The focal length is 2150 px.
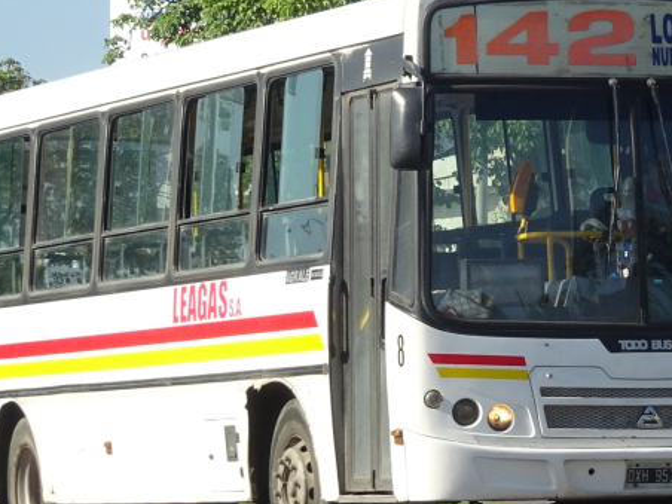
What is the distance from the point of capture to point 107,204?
1449cm

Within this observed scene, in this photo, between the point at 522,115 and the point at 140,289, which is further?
the point at 140,289

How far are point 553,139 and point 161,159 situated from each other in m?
3.50

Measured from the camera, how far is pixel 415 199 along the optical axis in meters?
11.1

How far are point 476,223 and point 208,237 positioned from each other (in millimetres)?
2575

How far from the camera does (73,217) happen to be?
14959mm

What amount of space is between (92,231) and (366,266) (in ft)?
11.5

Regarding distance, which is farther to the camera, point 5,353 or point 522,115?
point 5,353

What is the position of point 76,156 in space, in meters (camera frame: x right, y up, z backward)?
(-1.82, 0.67, -15.13)

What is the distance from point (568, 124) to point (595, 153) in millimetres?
210

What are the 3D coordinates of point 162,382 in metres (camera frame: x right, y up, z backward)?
(-1.09, -0.82, -13.57)

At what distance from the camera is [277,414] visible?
41.5ft

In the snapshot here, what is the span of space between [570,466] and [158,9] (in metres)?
24.2

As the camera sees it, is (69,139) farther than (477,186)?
Yes

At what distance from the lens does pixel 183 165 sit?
535 inches

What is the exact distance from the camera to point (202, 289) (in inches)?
516

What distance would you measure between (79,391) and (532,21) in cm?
483

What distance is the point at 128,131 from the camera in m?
14.4

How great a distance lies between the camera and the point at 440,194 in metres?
11.1

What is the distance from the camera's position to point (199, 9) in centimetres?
3282

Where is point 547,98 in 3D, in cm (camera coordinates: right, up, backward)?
(111, 80, -1123)
